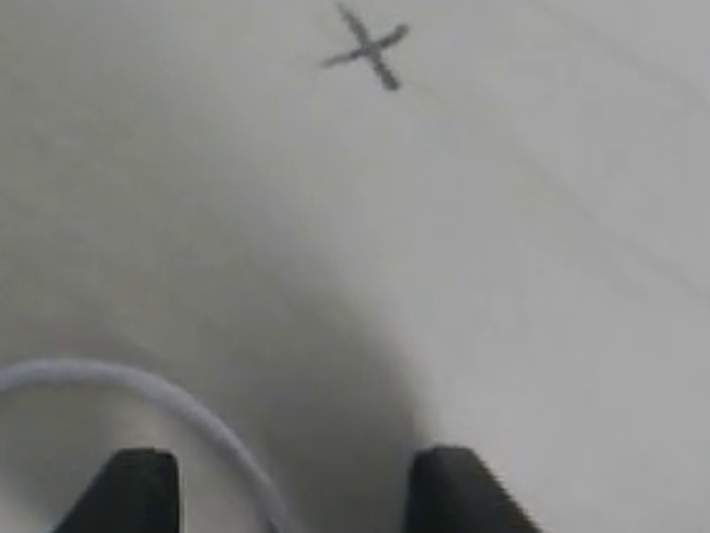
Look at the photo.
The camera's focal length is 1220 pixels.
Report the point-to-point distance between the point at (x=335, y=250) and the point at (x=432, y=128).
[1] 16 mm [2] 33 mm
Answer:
[1] 16 mm
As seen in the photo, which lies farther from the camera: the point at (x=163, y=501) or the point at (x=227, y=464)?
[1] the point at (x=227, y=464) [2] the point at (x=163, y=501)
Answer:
[1] the point at (x=227, y=464)
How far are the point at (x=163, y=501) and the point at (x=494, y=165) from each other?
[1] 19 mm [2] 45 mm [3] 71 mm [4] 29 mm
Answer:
[2] 45 mm
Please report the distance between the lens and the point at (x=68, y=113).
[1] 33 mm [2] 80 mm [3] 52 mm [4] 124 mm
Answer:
[4] 124 mm
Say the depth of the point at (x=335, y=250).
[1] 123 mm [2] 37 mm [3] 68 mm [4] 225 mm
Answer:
[1] 123 mm
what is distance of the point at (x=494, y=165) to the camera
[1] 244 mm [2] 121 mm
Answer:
[2] 121 mm
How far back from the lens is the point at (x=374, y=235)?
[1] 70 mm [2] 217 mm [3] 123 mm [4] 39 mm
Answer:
[3] 123 mm
